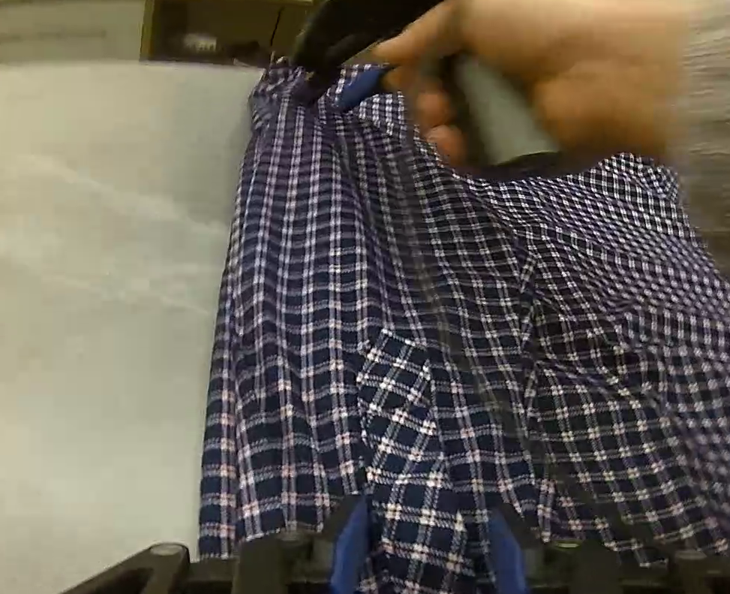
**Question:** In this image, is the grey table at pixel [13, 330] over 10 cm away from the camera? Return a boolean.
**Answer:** True

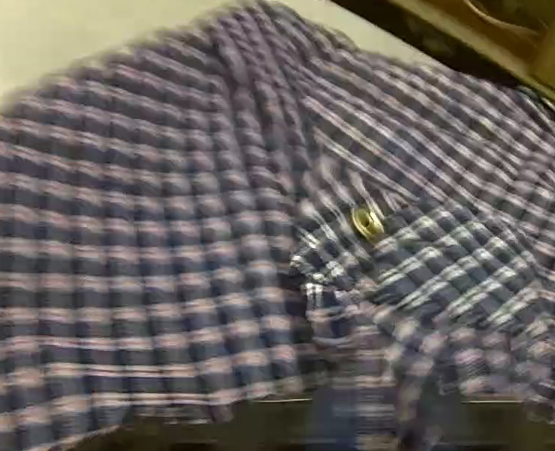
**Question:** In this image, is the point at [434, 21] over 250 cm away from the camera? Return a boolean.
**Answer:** False

